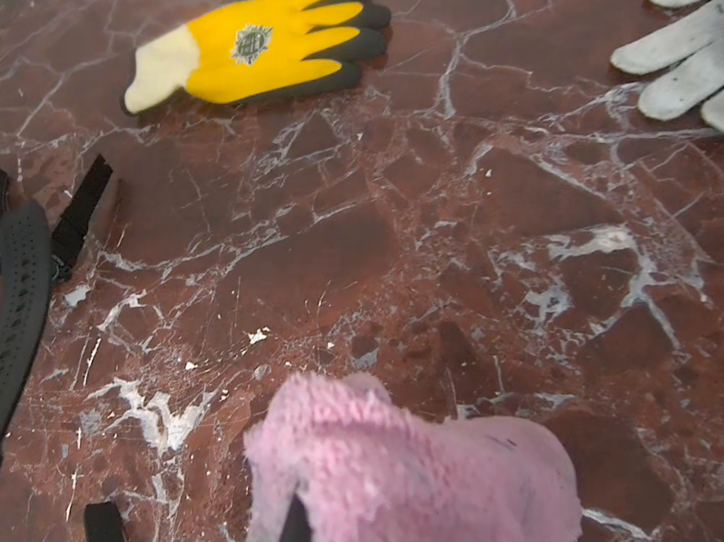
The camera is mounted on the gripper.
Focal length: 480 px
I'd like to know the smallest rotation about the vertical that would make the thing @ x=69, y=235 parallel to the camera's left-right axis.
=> 81 degrees.
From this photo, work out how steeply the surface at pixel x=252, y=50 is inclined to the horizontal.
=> 4 degrees.
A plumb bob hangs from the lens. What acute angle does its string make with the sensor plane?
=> 66 degrees.
